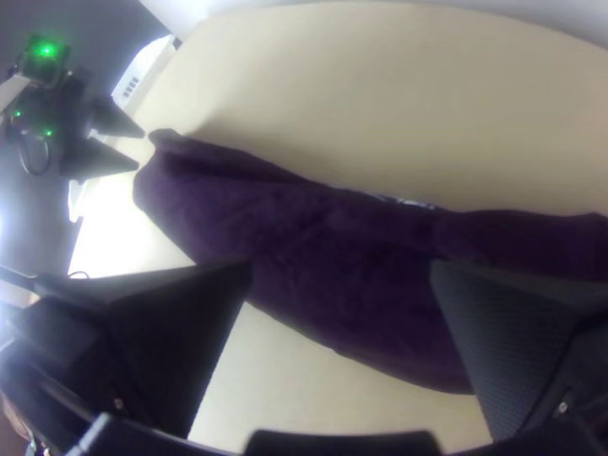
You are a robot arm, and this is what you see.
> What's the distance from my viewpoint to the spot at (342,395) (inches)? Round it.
9 in or so.
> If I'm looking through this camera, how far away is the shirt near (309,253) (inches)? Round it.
I'd estimate 9 in.
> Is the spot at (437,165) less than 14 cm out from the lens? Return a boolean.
false
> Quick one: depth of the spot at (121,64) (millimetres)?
That's 1147 mm.
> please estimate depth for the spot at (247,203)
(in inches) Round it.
Approximately 10 in.
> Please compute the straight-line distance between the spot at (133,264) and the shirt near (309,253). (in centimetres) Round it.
Roughly 33 cm in a straight line.
